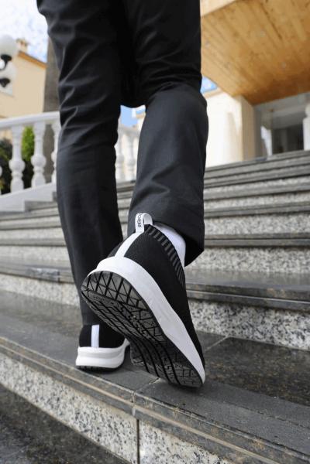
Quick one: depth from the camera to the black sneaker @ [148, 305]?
2.4 ft.
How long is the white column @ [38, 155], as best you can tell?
1.9 ft.
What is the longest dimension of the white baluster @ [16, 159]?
1.9 ft.
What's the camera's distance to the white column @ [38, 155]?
14.2 ft.
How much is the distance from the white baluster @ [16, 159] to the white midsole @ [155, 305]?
12.4 ft.
